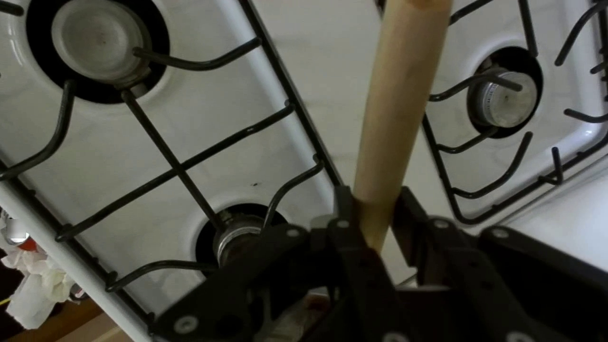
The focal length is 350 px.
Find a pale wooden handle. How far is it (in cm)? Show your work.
Pixel: (402, 94)
Opposite edges: (363, 117), (419, 128)
Apparent span = √((419 − 363)² + (128 − 117)²) = 57 px
Physical span ≈ 2.0 cm
Depth = focal length × physical span / apparent span = 350 × 2.0 / 57 = 12.3 cm
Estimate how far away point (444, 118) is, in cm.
37.3
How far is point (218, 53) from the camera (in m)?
0.297
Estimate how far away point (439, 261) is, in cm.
10.4
